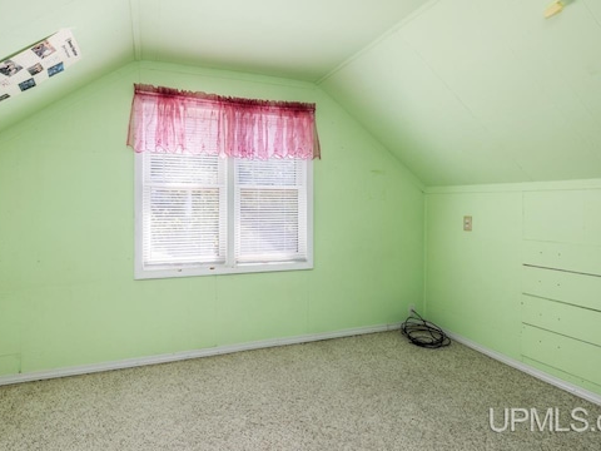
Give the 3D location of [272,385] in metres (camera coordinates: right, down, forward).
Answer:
(-0.20, 1.11, 2.50)

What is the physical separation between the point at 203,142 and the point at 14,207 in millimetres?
1412

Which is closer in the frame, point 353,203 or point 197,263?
point 197,263

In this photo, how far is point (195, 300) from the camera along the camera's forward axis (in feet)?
9.45

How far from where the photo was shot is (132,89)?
263cm

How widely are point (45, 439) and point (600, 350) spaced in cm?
331

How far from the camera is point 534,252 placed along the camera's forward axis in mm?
2852

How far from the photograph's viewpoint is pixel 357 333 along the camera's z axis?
3.53 m

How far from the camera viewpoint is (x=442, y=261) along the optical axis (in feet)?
11.9

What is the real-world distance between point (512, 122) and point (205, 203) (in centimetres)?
223

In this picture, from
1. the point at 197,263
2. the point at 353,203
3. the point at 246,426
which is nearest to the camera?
the point at 246,426

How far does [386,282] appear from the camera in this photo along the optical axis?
3.66 m

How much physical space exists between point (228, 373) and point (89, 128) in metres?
2.08

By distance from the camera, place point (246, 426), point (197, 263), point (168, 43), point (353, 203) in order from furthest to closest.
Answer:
point (353, 203), point (197, 263), point (168, 43), point (246, 426)

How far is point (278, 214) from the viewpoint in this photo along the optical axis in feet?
10.6

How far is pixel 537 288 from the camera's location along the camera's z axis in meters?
2.83

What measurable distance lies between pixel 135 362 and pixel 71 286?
756mm

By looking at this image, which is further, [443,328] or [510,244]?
[443,328]

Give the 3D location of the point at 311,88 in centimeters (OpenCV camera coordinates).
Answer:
(8, -123, 327)

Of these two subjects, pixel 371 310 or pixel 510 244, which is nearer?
pixel 510 244

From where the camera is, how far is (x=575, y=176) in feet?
8.42

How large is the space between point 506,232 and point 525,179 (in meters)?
0.43

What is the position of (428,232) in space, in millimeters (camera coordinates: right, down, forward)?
(1264, 68, 3792)
